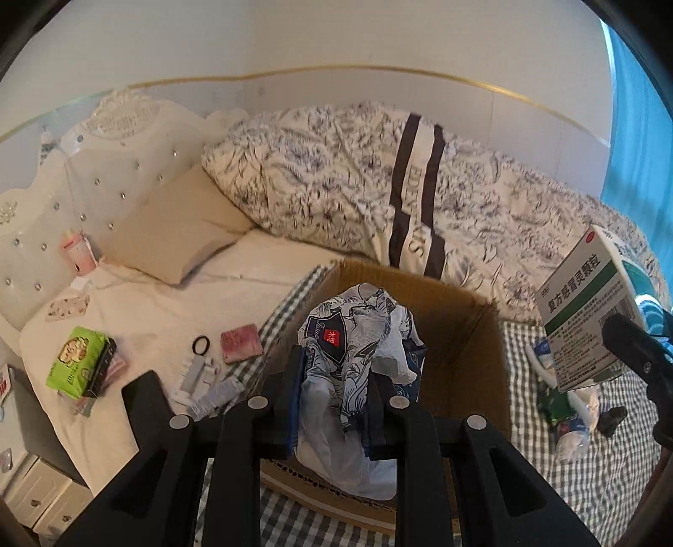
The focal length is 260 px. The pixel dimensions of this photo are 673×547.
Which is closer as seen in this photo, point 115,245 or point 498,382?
point 498,382

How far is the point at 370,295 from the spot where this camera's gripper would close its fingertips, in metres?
0.043

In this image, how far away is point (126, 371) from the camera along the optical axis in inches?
13.10

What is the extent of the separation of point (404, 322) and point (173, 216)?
2.194ft

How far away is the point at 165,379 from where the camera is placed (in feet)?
1.099

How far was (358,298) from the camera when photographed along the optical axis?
0.144m

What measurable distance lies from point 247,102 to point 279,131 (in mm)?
868

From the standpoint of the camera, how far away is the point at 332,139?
2.207 ft

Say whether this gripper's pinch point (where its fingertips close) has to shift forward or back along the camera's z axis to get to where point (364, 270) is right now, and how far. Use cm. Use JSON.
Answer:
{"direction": "forward", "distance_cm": 20.4}

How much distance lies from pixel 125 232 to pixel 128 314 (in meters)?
0.307

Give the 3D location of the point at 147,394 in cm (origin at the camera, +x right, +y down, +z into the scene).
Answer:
(-27.4, 16.2, 30.5)

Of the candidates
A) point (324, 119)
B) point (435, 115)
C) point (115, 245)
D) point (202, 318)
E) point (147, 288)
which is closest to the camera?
point (202, 318)

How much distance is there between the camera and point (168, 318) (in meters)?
0.440

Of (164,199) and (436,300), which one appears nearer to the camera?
(436,300)

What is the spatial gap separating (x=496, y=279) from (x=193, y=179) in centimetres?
84.2

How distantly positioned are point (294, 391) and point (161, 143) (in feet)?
3.583

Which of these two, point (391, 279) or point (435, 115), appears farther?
point (435, 115)

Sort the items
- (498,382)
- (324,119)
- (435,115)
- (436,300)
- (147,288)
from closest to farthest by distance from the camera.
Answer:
(498,382)
(436,300)
(147,288)
(324,119)
(435,115)

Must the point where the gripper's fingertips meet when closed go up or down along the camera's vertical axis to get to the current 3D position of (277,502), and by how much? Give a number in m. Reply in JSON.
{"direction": "down", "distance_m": 0.205}

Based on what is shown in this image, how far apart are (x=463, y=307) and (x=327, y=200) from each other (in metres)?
0.366

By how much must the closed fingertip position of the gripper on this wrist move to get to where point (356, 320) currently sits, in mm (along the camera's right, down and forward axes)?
(16, -19, 1)

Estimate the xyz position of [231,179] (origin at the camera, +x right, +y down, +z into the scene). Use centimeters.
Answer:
(-25.4, -29.3, 62.3)

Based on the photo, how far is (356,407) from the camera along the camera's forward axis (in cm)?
10.0

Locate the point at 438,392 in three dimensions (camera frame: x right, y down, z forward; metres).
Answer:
(0.165, 0.152, 0.333)

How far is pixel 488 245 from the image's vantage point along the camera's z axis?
0.520 meters

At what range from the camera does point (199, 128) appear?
89.1 centimetres

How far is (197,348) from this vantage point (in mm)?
392
